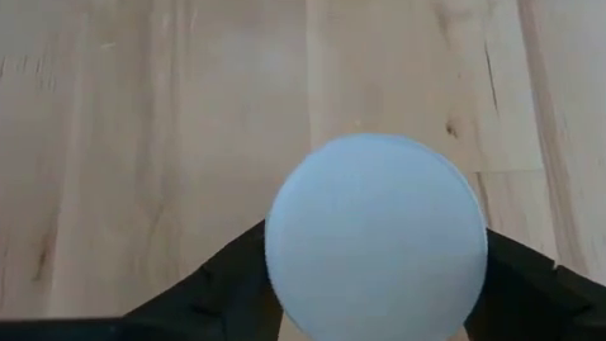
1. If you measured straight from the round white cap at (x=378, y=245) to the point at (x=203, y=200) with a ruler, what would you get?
Roughly 8.8cm.
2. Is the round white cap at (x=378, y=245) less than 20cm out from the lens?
Yes.
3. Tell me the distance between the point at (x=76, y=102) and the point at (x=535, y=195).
Roughly 17.7cm.
